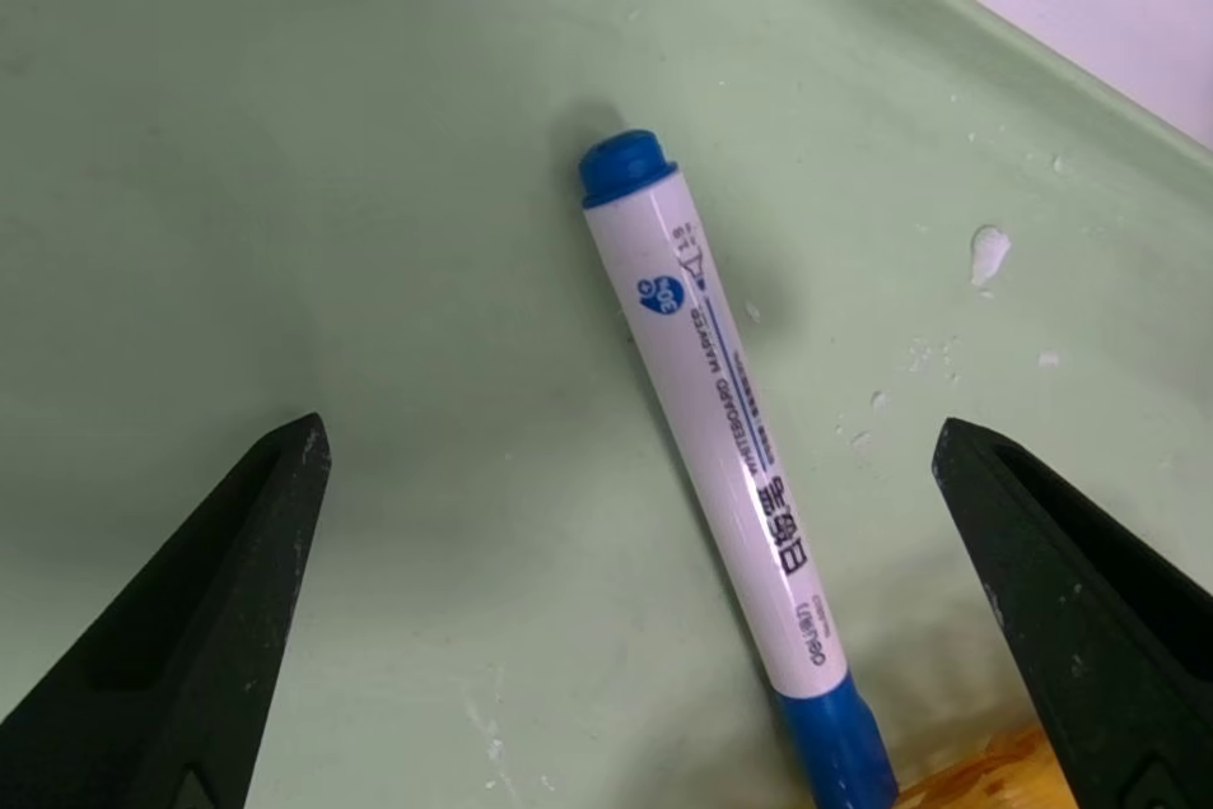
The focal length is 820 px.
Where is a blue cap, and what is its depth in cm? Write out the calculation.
Location: (625, 163)
Edges: (581, 183), (660, 147)
Size in the image = sqrt((660 - 581)^2 + (183 - 147)^2) = 87 px
Real size: about 1.3 cm
Depth = focal length * real size / size in the image = 820 * 1.3 / 87 = 12.3 cm
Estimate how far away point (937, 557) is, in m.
0.178
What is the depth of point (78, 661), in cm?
7.5
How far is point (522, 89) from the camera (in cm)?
12.8
